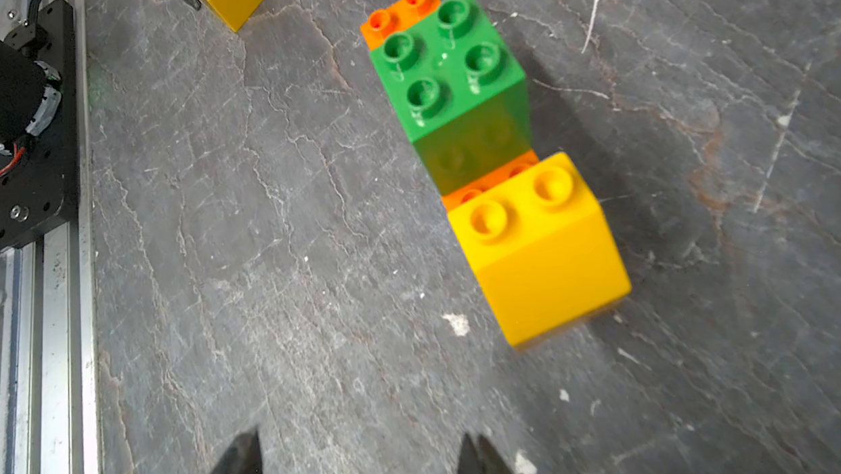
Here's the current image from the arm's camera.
Question: If the robot picked up the yellow brick @ 540,245, which way would it have to carry it in the image to reach the green brick @ 451,76, down or up?
Answer: up

Question: From the camera's view, does the gripper sit left or right of the yellow brick @ 540,245?
Answer: left

Question: Is the green brick @ 451,76 farther right than the robot hand?
Answer: yes

Question: fingertips past the green brick @ 451,76 after moving the gripper 8 cm forward?
Answer: yes

